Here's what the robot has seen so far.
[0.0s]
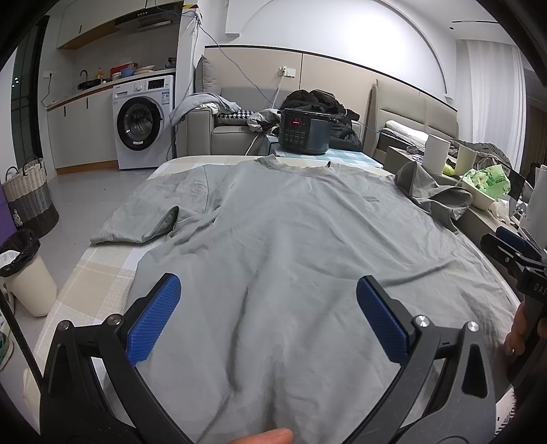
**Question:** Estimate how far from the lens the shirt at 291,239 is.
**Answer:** From the lens, the shirt at 291,239 is about 11.8 inches away.

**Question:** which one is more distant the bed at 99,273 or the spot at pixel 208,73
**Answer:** Of the bed at 99,273 and the spot at pixel 208,73, the one with the larger depth is the spot at pixel 208,73.

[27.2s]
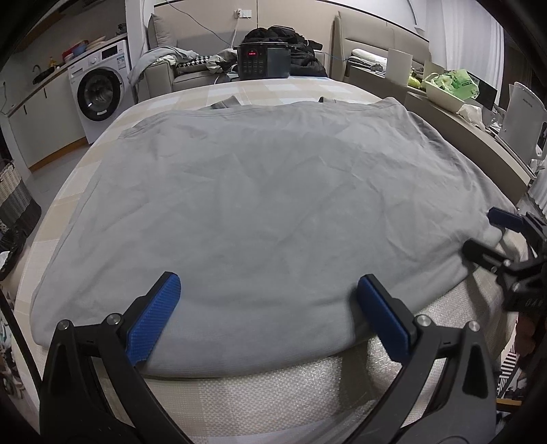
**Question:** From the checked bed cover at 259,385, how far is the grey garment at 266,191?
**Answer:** The distance from the checked bed cover at 259,385 to the grey garment at 266,191 is 5.6 inches.

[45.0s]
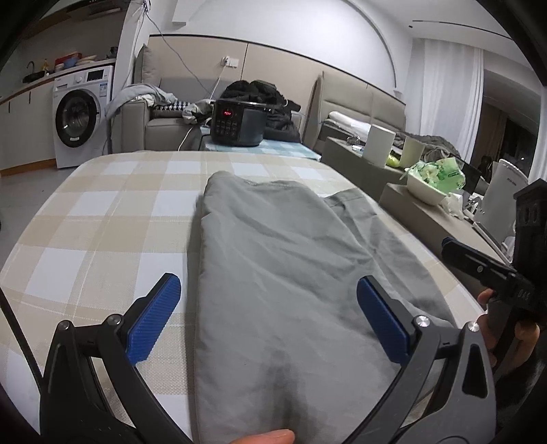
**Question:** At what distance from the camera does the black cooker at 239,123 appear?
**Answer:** Along the camera's viewing axis, the black cooker at 239,123 is 38.7 inches out.

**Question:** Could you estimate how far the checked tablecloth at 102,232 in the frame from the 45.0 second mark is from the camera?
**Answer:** The checked tablecloth at 102,232 in the frame from the 45.0 second mark is at a depth of 9.2 inches.

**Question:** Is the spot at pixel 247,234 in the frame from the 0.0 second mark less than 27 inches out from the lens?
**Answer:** yes

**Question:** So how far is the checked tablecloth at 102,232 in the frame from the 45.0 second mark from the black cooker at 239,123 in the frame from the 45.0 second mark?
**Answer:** The black cooker at 239,123 in the frame from the 45.0 second mark lies at a distance from the checked tablecloth at 102,232 in the frame from the 45.0 second mark of about 35.5 inches.

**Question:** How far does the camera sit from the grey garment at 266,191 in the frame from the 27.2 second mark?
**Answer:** Along the camera's viewing axis, the grey garment at 266,191 in the frame from the 27.2 second mark is 6.9 inches out.

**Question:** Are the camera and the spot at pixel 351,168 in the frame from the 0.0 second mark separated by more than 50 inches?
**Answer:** no

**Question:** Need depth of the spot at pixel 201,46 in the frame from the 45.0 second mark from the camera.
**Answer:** The z-distance from the camera to the spot at pixel 201,46 in the frame from the 45.0 second mark is 60.9 inches.

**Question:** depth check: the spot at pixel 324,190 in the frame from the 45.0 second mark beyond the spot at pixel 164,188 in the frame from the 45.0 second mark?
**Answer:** yes

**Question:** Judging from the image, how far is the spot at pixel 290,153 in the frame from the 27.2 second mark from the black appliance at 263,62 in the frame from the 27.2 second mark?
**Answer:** Measured in 3D, the distance from the spot at pixel 290,153 in the frame from the 27.2 second mark to the black appliance at 263,62 in the frame from the 27.2 second mark is 40.4 inches.

